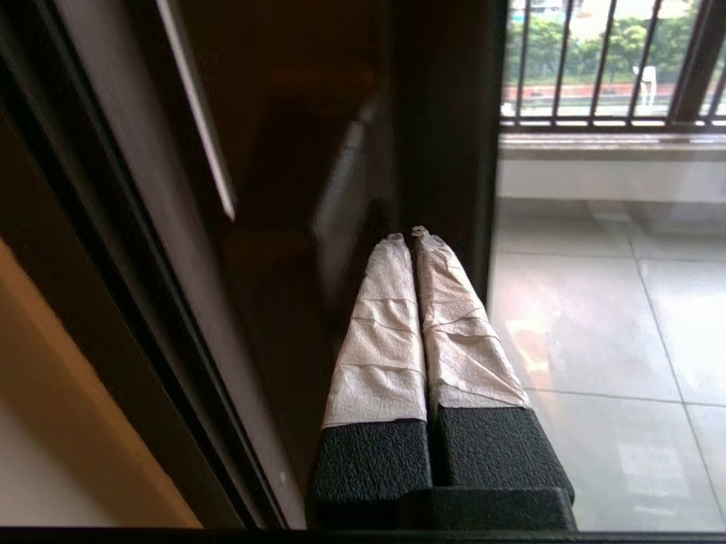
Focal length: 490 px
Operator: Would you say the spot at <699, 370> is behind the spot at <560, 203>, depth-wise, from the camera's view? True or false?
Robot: false
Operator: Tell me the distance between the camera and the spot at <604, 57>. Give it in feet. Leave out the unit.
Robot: 5.7
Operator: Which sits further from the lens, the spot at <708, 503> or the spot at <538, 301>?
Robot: spot at <538, 301>
